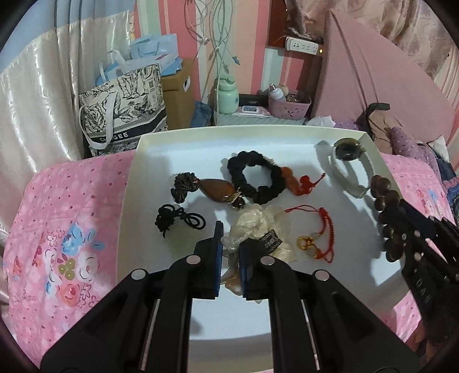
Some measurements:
[request] Interpolating halfway from the white-strapped watch toward the black scrunchie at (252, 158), is the new point to the right or left of where you started?
[reply] Left
[request] If the aim is to nudge the black scrunchie so it ends up further from the white-strapped watch, should the gripper contact the black scrunchie on its left or right side from the camera's perspective?
[reply] Right
